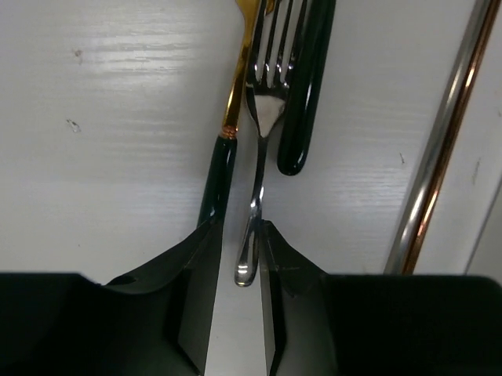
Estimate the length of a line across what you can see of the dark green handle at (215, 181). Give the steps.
True span ≈ 1.2 cm
Opposite edges: (207, 180), (230, 185)
Apparent span = √((230 - 207)² + (185 - 180)²) = 24 px
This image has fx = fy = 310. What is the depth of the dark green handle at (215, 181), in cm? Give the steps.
Depth = focal length · true span / apparent span = 310 · 1.2 / 24 = 15.5 cm
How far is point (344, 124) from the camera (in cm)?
15.5
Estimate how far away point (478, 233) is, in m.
0.194
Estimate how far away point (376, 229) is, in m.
0.188
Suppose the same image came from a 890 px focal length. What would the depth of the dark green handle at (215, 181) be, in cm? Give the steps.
Depth = focal length · true span / apparent span = 890 · 1.2 / 24 = 44.5 cm
